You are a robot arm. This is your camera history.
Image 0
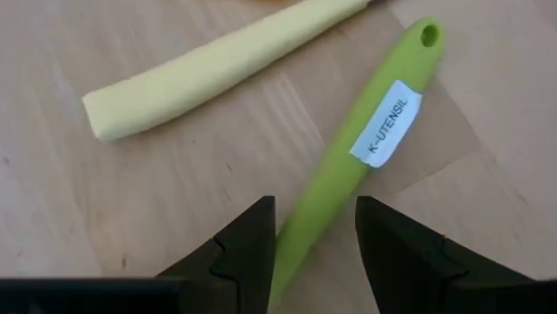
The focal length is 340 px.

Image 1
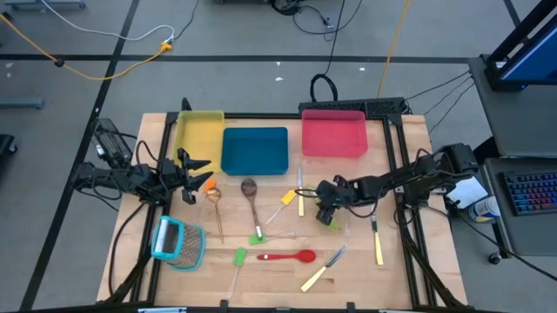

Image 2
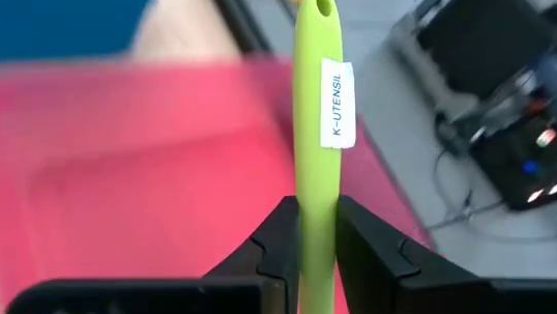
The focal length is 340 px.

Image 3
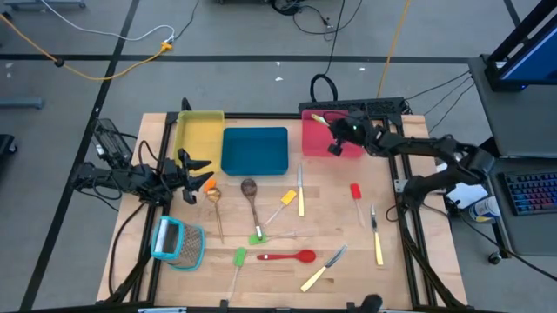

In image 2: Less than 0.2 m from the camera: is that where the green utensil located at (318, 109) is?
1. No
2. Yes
2
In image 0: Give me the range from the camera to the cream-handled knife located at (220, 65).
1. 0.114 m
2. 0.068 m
1
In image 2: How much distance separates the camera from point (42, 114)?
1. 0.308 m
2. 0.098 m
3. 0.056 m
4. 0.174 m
4
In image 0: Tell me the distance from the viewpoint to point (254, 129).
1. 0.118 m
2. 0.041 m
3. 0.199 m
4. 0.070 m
1
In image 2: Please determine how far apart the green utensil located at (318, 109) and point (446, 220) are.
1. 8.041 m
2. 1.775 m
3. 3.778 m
2
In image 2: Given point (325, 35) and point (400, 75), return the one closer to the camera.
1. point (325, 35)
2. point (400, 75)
1
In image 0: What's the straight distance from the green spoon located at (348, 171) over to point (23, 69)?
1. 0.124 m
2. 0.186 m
1
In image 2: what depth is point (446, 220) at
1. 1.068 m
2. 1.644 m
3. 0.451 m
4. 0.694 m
2
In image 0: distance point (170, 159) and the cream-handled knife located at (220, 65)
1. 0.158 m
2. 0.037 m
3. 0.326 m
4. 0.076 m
2
